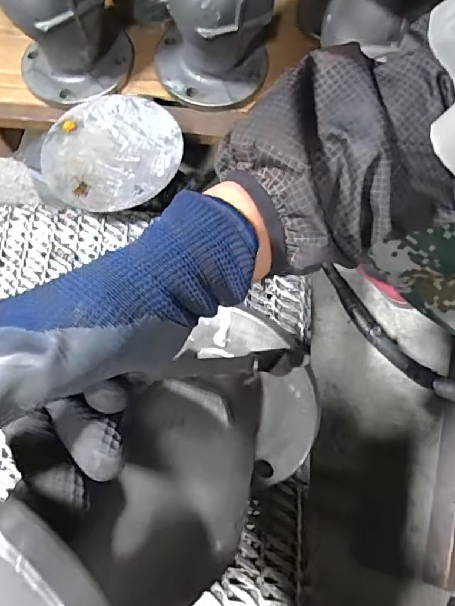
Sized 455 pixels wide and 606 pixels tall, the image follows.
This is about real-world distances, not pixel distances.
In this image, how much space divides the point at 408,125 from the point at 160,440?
216 millimetres

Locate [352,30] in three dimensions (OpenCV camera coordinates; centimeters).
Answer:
(14.8, -32.0, 51.8)

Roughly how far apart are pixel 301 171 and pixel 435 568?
0.630 meters

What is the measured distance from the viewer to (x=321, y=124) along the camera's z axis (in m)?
0.229

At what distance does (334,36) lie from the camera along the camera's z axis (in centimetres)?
53.8

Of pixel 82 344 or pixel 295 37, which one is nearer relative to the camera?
pixel 82 344

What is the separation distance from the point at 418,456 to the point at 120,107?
61.3 cm

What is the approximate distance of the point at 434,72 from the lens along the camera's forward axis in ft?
0.739

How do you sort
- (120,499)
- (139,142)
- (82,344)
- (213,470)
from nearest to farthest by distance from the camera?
(82,344) → (120,499) → (213,470) → (139,142)

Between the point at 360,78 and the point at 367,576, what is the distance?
0.629 meters

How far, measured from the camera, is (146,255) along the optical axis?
203 mm

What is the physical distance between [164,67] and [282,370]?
55.4 centimetres

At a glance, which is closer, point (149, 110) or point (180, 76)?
point (149, 110)

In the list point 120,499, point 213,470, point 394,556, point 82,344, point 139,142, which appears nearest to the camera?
point 82,344

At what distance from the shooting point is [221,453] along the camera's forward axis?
293 millimetres

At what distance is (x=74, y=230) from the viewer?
22.11 inches

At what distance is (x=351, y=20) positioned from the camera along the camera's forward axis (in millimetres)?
511

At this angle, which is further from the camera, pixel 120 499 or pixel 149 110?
pixel 149 110

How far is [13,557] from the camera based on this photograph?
0.584ft

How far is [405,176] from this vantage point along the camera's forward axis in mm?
242

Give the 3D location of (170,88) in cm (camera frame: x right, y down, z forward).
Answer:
(-8.6, -32.9, 67.9)

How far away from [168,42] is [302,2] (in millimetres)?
281

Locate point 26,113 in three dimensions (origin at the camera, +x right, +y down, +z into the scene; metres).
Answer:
(-0.307, -0.290, 0.676)
